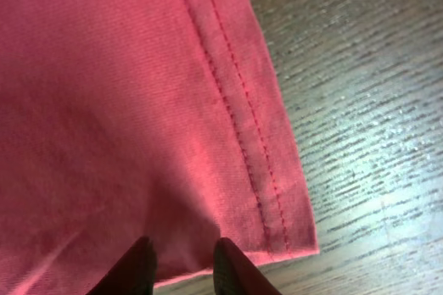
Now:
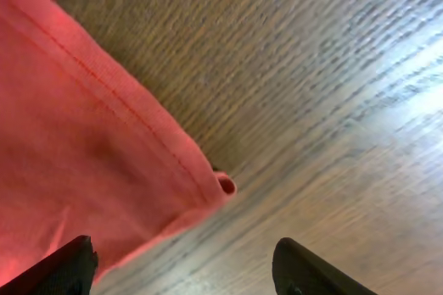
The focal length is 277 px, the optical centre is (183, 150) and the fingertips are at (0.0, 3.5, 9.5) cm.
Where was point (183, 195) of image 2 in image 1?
[248, 234]
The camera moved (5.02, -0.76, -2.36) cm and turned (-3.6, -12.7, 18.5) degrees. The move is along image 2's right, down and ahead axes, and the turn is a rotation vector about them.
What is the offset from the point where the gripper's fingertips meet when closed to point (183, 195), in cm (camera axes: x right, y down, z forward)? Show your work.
Match in image 1: (248, 234)
Lens distortion: small
Without the rotation = (248, 234) rotated by (3.6, 12.7, -18.5) degrees = (338, 185)
Disparity in x = 338 − 183 = 155 px
Pixels from centre = 338 − 183 = 155 px
Depth = (focal length × move right − pixels from centre × move ahead) / disparity = (277 × 5.02 − 155 × (-2.36)) / 155 = (1390.54 − (-365.8)) / 155 = 1756.34 / 155 = 11.3 cm
Right of the camera = (x − centre x) × depth / focal length = (183 − 183) × 11.3 / 277 = 0.0 cm
Down from the camera = (y − centre y) × depth / focal length = (195 − 150) × 11.3 / 277 = 1.8 cm
From the fingertips = (right, down, depth) − fingertips = (0.0, 1.8, 11.3) − (0.0, 3.5, 9.5) = (0.0, -1.7, 1.8) cm
Between the fingers? no
